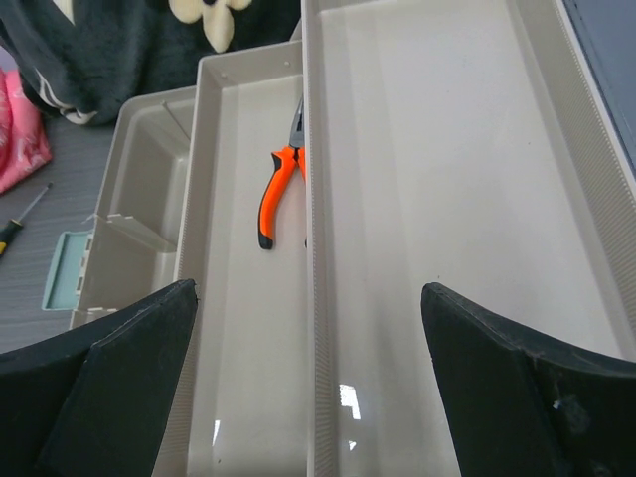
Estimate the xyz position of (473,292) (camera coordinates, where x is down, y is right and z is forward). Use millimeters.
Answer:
(28, 92, 224)

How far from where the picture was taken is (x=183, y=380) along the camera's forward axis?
0.292 meters

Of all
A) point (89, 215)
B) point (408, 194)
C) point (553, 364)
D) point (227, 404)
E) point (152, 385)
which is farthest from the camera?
point (89, 215)

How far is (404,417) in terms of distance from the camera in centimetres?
20.6

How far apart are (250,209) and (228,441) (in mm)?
190

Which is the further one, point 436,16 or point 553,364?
point 436,16

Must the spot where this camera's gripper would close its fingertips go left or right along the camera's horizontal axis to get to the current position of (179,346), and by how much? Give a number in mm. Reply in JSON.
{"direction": "left", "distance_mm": 44}

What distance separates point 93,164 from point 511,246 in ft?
1.971

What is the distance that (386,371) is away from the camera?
216 millimetres

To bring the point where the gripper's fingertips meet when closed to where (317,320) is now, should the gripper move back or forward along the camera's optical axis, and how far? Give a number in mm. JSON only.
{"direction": "forward", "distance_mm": 52}

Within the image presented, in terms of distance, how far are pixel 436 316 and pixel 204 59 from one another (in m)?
0.364

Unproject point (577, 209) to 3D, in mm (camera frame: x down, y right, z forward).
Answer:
(-20, 157, 229)

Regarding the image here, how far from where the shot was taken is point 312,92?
0.265 meters

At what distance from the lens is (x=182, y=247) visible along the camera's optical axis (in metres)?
0.311

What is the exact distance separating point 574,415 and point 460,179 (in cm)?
20.9

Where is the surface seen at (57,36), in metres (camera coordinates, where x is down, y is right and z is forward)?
(-0.247, -0.306, 0.462)

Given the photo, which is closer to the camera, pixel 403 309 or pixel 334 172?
pixel 403 309

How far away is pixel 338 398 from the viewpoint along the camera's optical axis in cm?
21.4

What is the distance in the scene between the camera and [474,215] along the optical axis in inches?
9.51

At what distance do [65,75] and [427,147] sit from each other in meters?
0.490

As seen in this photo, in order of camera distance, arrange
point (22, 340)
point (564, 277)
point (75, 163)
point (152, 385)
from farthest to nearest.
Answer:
point (75, 163) > point (22, 340) > point (564, 277) > point (152, 385)

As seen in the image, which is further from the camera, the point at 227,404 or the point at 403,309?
the point at 227,404

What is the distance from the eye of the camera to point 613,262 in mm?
209

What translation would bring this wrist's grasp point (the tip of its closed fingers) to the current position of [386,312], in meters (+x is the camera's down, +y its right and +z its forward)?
(0.023, 0.045, 0.080)

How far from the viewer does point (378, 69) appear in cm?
30.2

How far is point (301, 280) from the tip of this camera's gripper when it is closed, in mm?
169

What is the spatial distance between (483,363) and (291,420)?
0.706 ft
